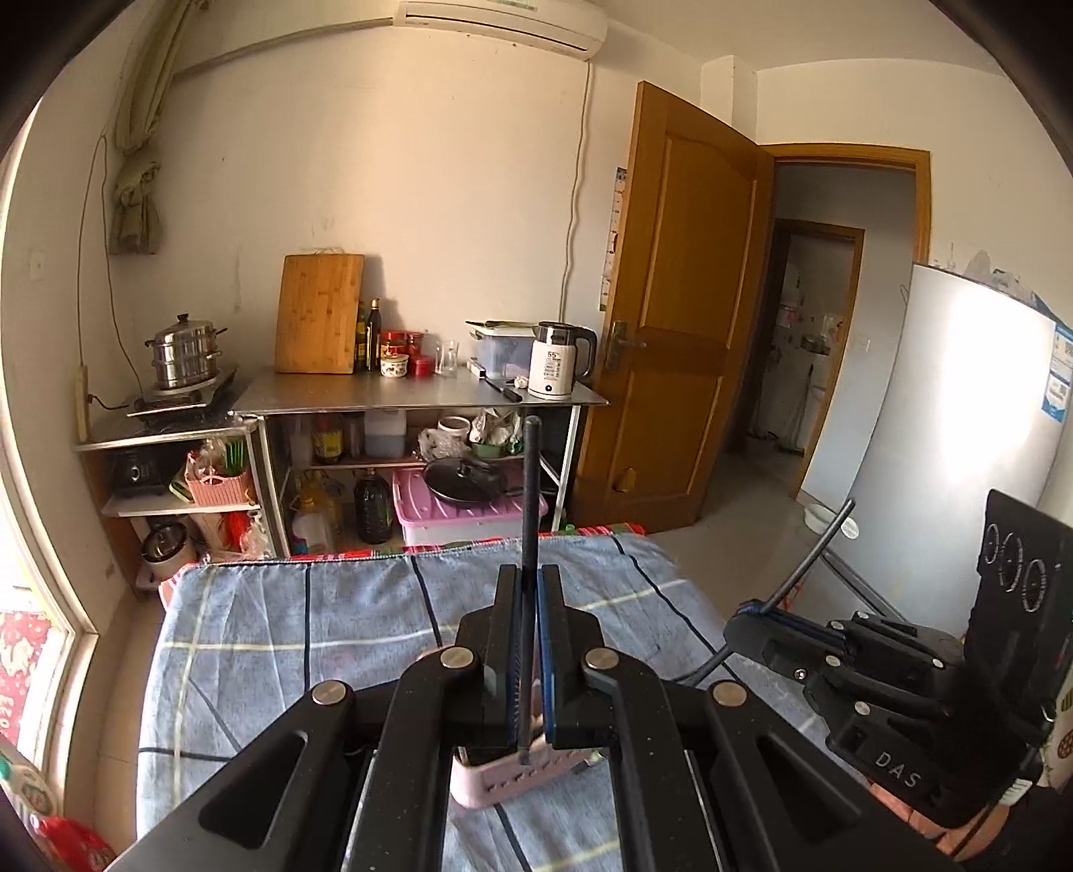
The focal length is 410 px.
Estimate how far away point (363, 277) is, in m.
1.312
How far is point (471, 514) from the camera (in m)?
1.398
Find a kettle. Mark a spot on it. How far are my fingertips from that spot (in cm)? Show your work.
Where the fingertips would meet: at (531, 577), depth ~ 13.1 cm
Kettle: at (553, 358), depth ~ 126.0 cm
Forward = object depth - fingertip depth = 126.0 - 13.1 = 112.9 cm
Right of the fingertips ~ 6.8 cm
Down from the fingertips ~ -38.3 cm
Total distance = sqrt(forward**2 + right**2 + down**2) = sqrt(112.9**2 + 6.8**2 + (-38.3)**2) = 119.4 cm
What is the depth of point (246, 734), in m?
0.280
